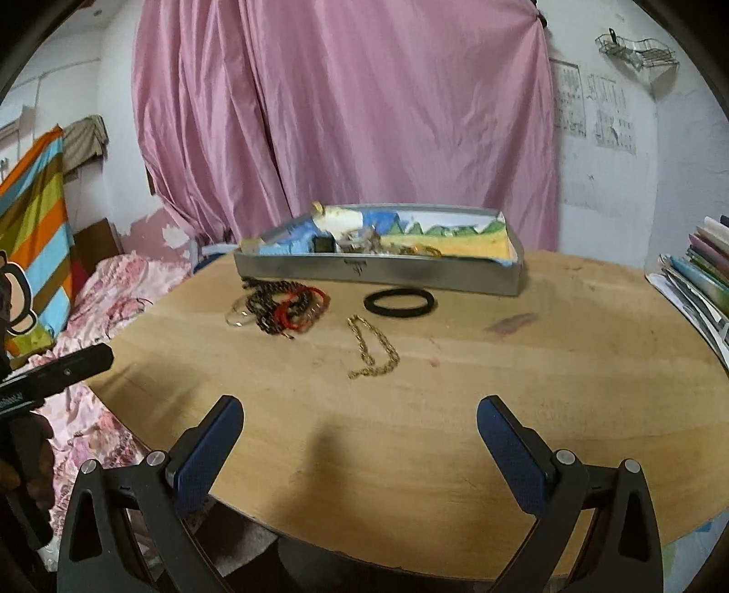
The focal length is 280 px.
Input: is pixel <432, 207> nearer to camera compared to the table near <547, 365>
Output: No.
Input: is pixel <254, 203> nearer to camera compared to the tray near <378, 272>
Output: No.
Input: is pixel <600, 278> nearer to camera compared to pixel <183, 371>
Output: No.
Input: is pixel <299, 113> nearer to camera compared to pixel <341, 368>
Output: No.
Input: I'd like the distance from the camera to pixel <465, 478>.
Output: 11.5 centimeters.
